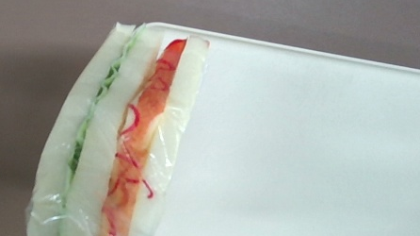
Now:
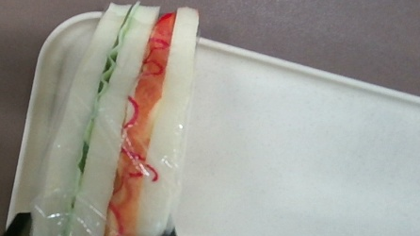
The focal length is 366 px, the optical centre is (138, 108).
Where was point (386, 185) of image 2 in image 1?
[321, 107]
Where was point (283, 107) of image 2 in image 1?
[260, 68]
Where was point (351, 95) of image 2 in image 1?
[297, 58]
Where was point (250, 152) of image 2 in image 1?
[243, 95]
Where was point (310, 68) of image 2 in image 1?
[273, 44]
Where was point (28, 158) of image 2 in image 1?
hidden
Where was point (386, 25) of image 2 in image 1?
[313, 17]
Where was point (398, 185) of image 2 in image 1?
[328, 107]
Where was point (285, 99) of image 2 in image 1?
[261, 63]
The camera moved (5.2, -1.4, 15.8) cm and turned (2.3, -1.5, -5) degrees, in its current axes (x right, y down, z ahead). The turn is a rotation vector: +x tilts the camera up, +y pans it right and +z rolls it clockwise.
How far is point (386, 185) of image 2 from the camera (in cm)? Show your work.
In image 1: (321, 107)
Lens distortion: small
Without the rotation = (321, 107) rotated by (-2.3, 1.5, 5) degrees = (332, 138)
Parallax in x = 332 − 386 = -54 px
Pixels from centre = 332 − 138 = 194 px
Depth = (focal length × move right − pixels from centre × move ahead) / parallax = (366 × 5.2 − 194 × 15.8) / (-54) = (1903.2 − 3065.2) / (-54) = -1162 / (-54) = 21.5 cm
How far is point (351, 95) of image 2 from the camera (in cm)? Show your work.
In image 1: (297, 58)
Lens distortion: small
Without the rotation = (297, 58) rotated by (-2.3, 1.5, 5) degrees = (311, 87)
Parallax in x = 311 − 351 = -40 px
Pixels from centre = 311 − 138 = 173 px
Depth = (focal length × move right − pixels from centre × move ahead) / parallax = (366 × 5.2 − 173 × 15.8) / (-40) = (1903.2 − 2733.4) / (-40) = -830.2 / (-40) = 20.8 cm
